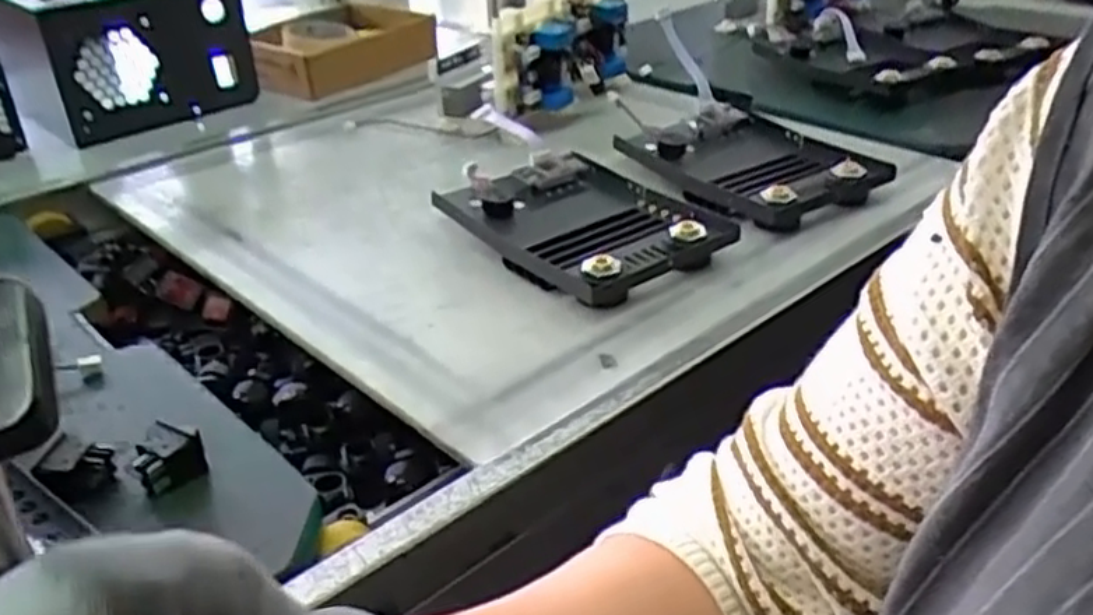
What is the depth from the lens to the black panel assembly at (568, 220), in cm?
76.2
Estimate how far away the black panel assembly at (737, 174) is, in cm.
86.4
